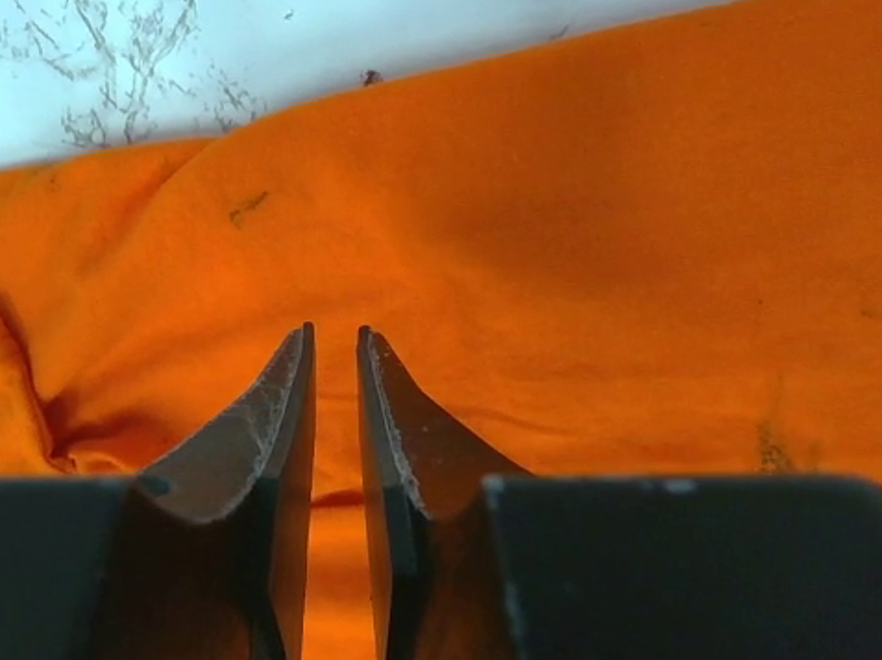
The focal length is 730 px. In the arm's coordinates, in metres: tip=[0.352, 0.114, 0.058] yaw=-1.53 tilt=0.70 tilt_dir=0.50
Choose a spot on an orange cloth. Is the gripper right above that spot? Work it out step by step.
Orange cloth: at (646, 244)
Going straight down, the gripper lands at: (386, 296)
Offset right in the image ≈ 0.060 m
Offset up in the image ≈ 0.018 m
Image right, in the arm's axes = (cos(yaw), sin(yaw)) = (cos(-1.53), sin(-1.53)) = (0.041, -0.999)
Image up, in the arm's axes = (-sin(yaw), cos(yaw)) = (0.999, 0.041)
Move = offset right × image right + offset up × image up = 0.060 × (0.041, -0.999) + 0.018 × (0.999, 0.041) = (0.020, -0.059) m
Target = tip + move = (0.352, 0.114) + (0.020, -0.059) = (0.372, 0.055) m
Length of the move = √(0.020² + (-0.059)²) = 0.062 m
Lined up (within 0.02 m)? 0.062 ≥ 0.02, so no
